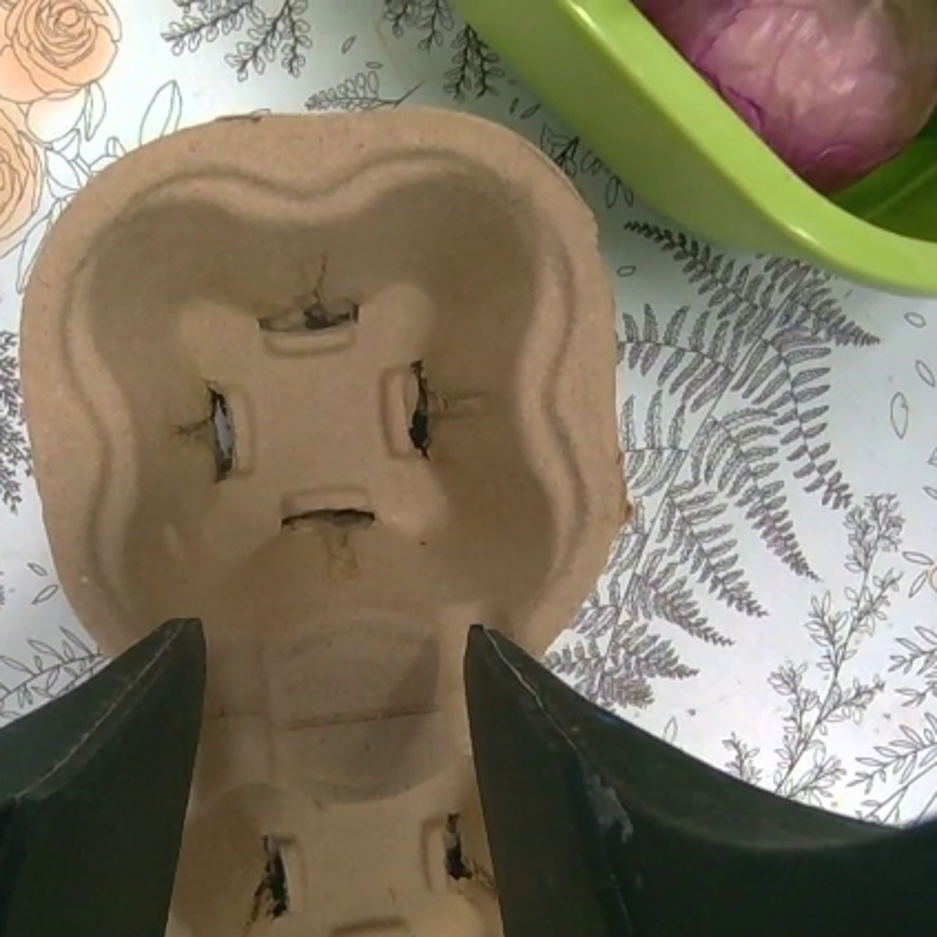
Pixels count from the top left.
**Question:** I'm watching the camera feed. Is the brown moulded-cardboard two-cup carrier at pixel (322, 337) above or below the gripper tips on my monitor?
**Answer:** above

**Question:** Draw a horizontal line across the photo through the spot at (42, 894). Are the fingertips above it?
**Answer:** yes

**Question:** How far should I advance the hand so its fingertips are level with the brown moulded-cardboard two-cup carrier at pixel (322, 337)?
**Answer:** 75 mm

